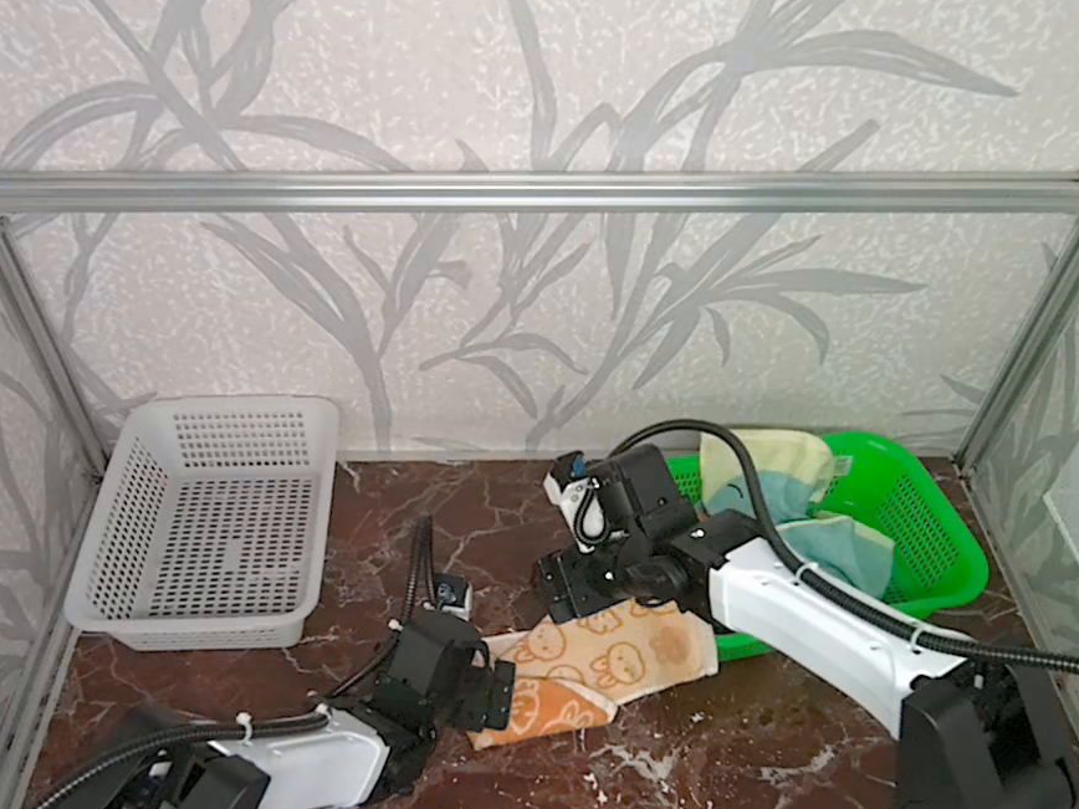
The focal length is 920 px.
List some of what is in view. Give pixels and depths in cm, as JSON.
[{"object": "white plastic basket", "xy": [211, 532], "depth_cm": 115.6}]
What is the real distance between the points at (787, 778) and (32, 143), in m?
1.019
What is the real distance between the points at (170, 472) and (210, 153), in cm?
41.7
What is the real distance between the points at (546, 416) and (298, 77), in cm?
51.7
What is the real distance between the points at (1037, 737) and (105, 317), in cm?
104.8
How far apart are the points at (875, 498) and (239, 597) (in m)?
0.794
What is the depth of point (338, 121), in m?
0.930
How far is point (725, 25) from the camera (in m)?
0.868
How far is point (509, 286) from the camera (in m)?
1.083
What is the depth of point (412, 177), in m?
0.974
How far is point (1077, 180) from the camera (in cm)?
96.5
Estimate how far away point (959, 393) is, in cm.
121.3
